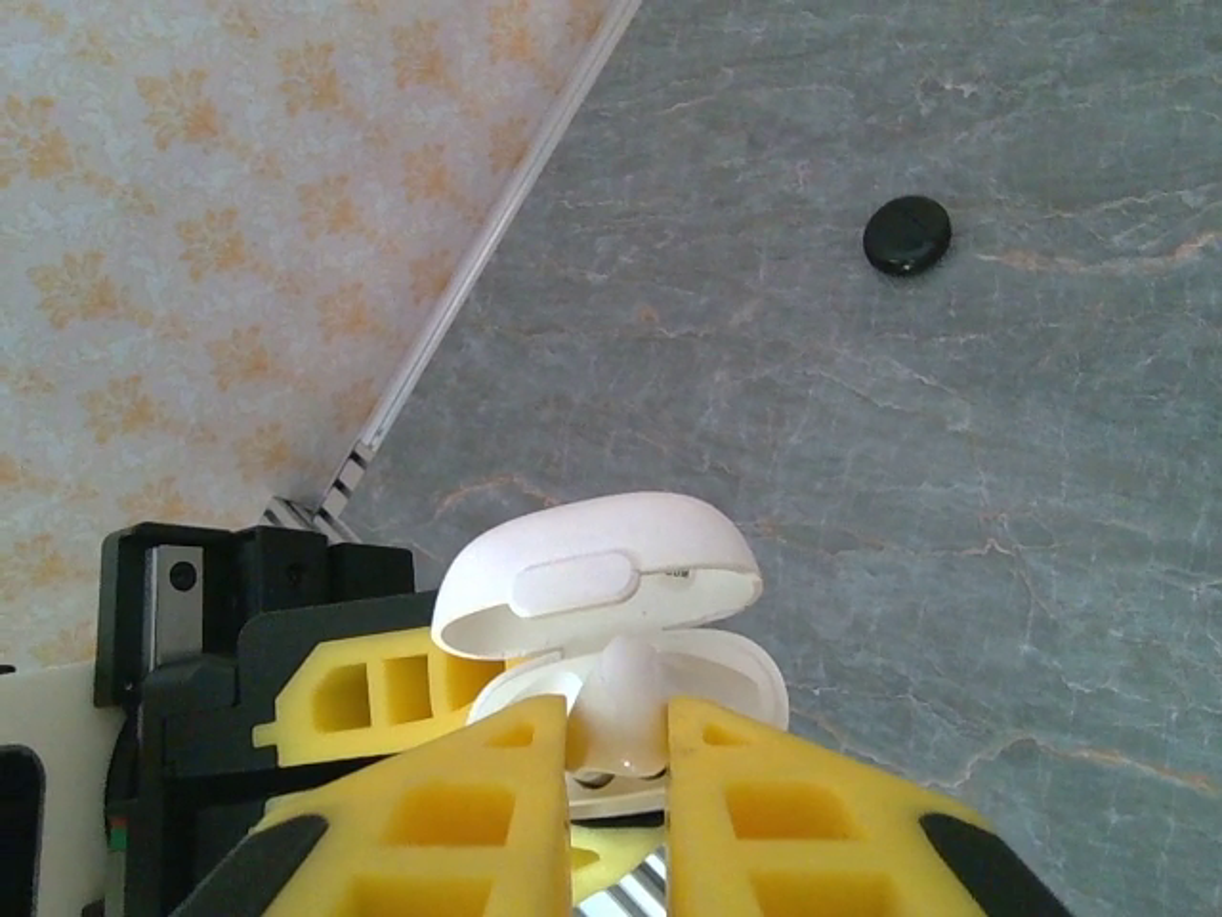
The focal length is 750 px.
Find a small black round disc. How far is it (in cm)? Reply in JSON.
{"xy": [905, 239], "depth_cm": 43.5}
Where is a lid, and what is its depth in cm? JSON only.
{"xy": [566, 577], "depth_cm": 9.7}
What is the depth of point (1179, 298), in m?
0.38
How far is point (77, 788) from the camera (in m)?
0.14
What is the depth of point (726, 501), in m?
0.47
